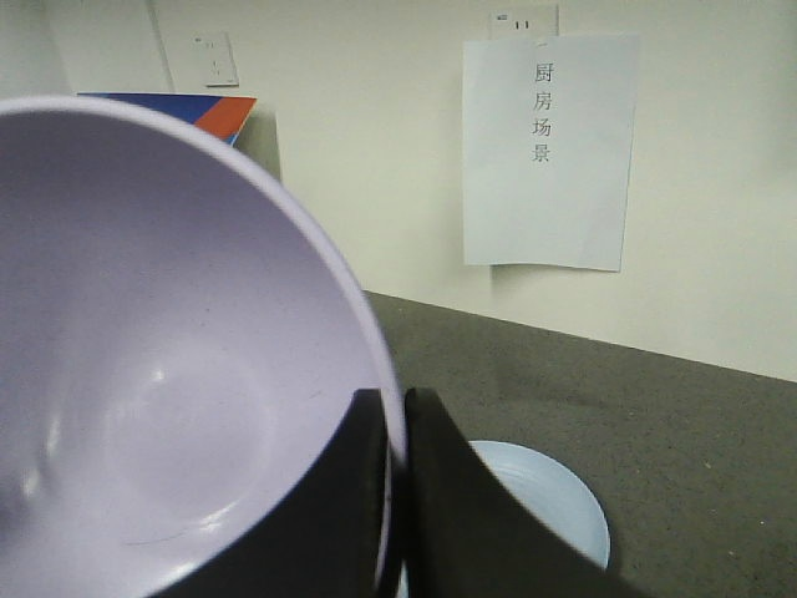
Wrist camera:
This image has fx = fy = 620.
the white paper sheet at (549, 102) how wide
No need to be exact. 0.20 m
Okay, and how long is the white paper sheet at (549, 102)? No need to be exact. 0.30 m
